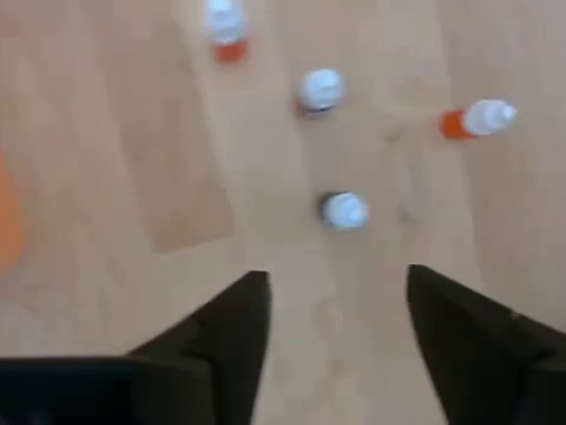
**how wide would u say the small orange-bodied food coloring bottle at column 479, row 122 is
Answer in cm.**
1.6 cm.

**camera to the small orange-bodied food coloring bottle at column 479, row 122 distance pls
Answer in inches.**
7.4 in.

